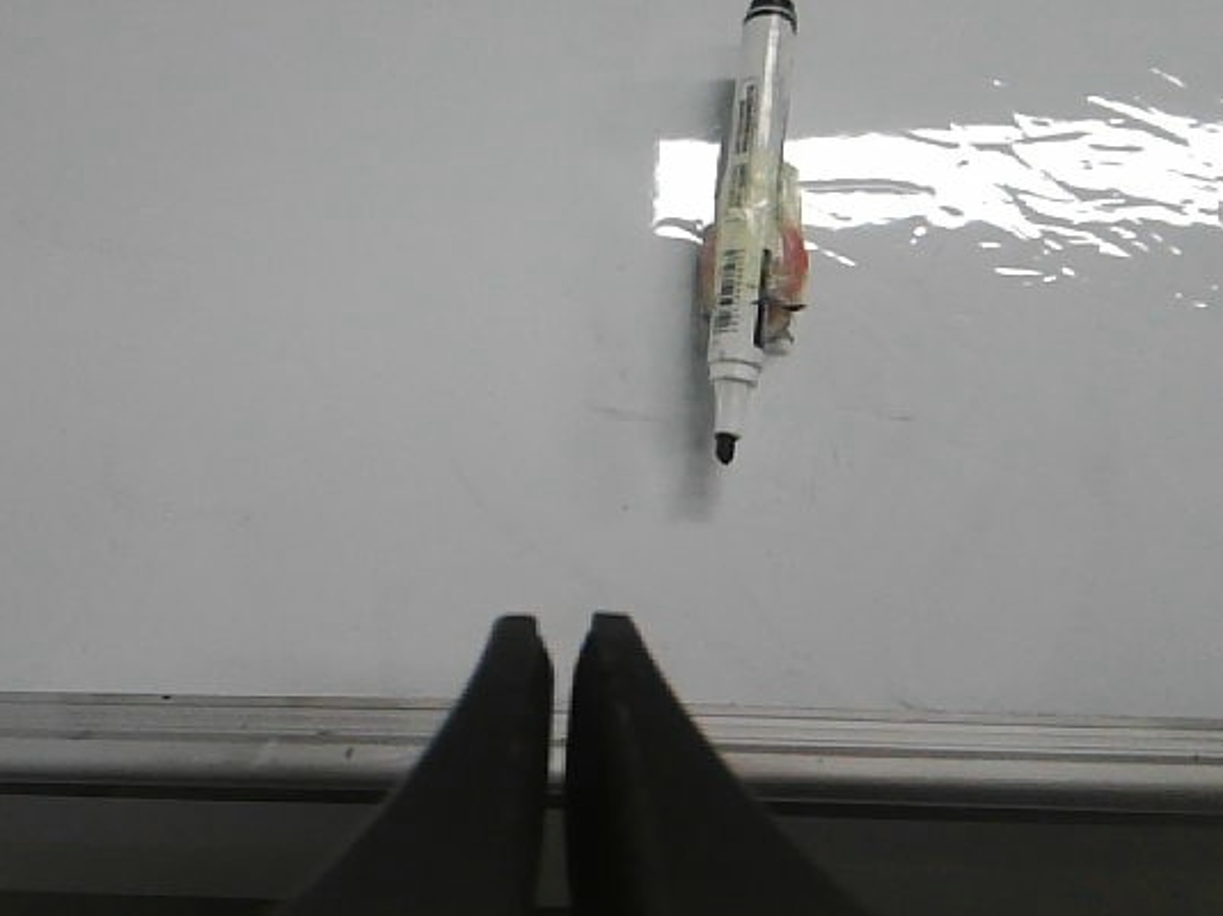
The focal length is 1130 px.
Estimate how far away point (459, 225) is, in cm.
33.2
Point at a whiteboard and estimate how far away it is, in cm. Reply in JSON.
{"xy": [269, 204], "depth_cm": 33.5}
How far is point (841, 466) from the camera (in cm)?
30.7
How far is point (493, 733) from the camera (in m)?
0.088
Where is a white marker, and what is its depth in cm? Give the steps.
Pixel: (747, 214)
Edges: (714, 225), (776, 230)
Size in the image = sqrt((776 - 714)^2 + (230 - 225)^2) = 62 px
Actual size ≈ 1.7 cm
Depth = focal length * actual size / size in the image = 1130 * 1.7 / 62 = 31.0 cm
